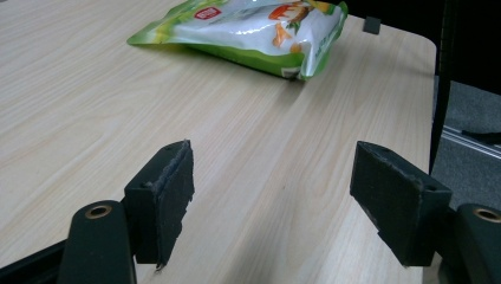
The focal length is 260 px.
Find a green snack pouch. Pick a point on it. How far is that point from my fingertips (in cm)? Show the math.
Where the fingertips would meet: at (272, 159), depth ≈ 11.4 cm
Green snack pouch: at (248, 28), depth ≈ 22.9 cm
Forward = object depth − fingertip depth = 22.9 − 11.4 = 11.5 cm
Right of the fingertips ≈ -1.1 cm
Down from the fingertips ≈ -10.9 cm
Straight-line distance = √(forward² + right² + down²) = √(11.5² + (-1.1)² + (-10.9)²) = 15.9 cm
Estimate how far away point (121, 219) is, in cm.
6.2
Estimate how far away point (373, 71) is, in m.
0.28
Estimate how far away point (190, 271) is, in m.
0.14
